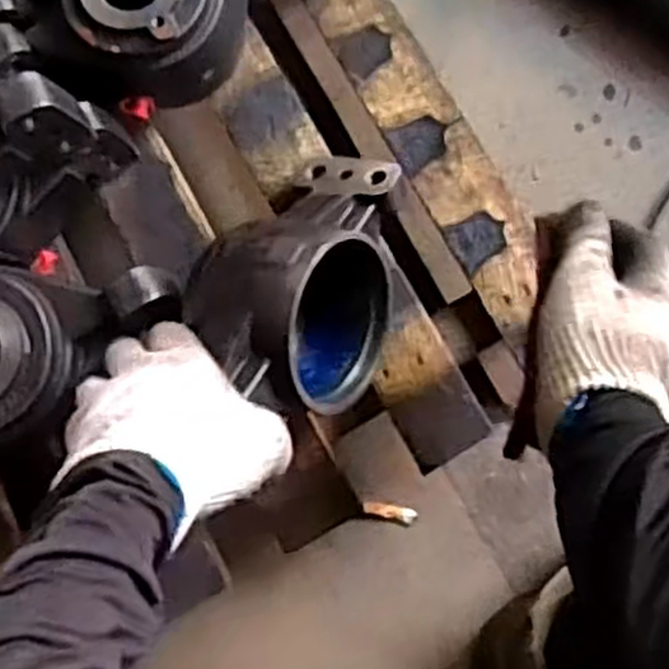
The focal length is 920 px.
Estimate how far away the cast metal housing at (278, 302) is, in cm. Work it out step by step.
Edge pixels: (328, 158), (326, 417)
Physical size: about 16.7 cm
Size in the image = sqrt((328 - 326)^2 + (417 - 158)^2) = 259 px
Depth = focal length * physical size / size in the image = 920 * 16.7 / 259 = 59.3 cm
